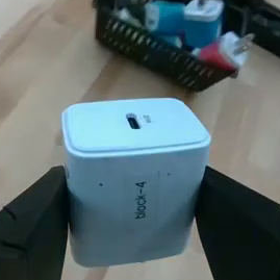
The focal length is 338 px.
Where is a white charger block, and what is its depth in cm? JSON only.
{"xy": [134, 179], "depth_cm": 8.2}
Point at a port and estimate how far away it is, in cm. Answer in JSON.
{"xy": [134, 122], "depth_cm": 9.2}
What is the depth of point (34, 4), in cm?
36.6
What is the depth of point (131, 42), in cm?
33.6
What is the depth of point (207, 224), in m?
0.092
